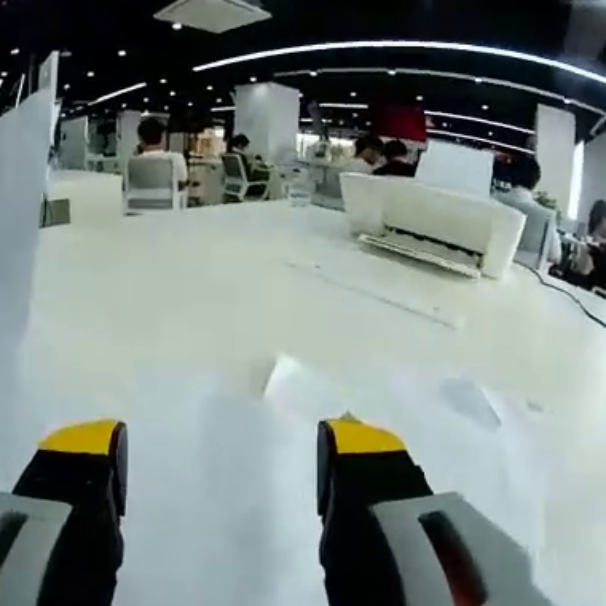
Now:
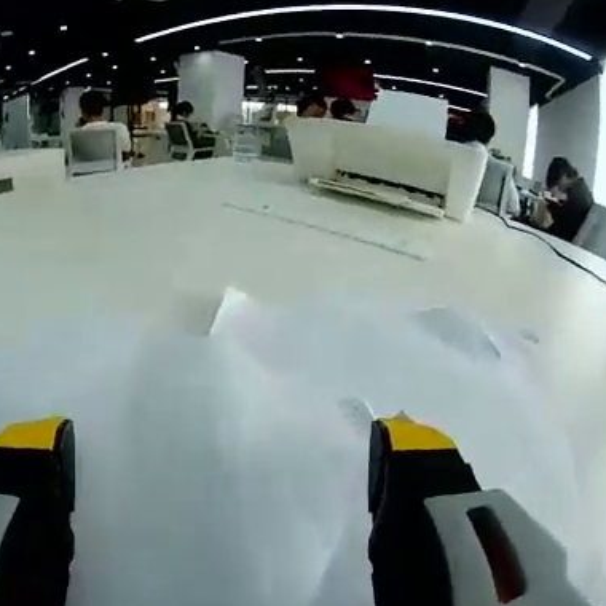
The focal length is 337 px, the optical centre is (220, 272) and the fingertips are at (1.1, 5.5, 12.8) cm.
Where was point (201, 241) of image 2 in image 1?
[258, 303]
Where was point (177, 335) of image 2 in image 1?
[234, 397]
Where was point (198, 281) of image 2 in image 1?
[252, 343]
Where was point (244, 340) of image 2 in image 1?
[293, 404]
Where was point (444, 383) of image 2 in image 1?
[450, 448]
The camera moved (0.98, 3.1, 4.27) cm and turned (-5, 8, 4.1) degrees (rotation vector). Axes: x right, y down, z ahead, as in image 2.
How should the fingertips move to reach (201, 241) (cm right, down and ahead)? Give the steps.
Same point in image 1: (258, 303)
Lens distortion: small
With the camera's turn undone = (258, 303) rotated by (5, -8, -4.1) degrees = (212, 272)
Shift in y = 272 - 241 = 31 px
Pixels from centre = 272 - 272 = 0 px
Depth = (focal length * move down - pixels from centre * move ahead) / shift = (337 * 3.1 - 0 * 4.27) / 31 = (1044.7 - 0) / 31 = 1044.7 / 31 = 33.7 cm
Right of the camera = (x - centre x) * depth / focal length = (201 - 220) * 33.7 / 337 = -1.9 cm
Down from the camera = (y - centre y) * depth / focal length = (241 - 272) * 33.7 / 337 = -3.1 cm
Offset = (right, down, depth) - fingertips = (-1.9, -3.1, 33.7) - (1.1, 5.5, 12.8) = (-3.0, -8.6, 20.9) cm
Between the fingers? no
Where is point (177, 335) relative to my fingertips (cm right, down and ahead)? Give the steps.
Same point in image 1: (234, 397)
Lens distortion: too large to triangulate
Estimated depth: about 19.6 cm
Right of the camera = (x - centre x) * depth / focal length = (177 - 220) * 19.6 / 337 = -2.5 cm
Down from the camera = (y - centre y) * depth / focal length = (335 - 272) * 19.6 / 337 = 3.7 cm
Offset = (right, down, depth) - fingertips = (-2.5, 3.7, 19.6) - (1.1, 5.5, 12.8) = (-3.6, -1.8, 6.8) cm
Between the fingers? no
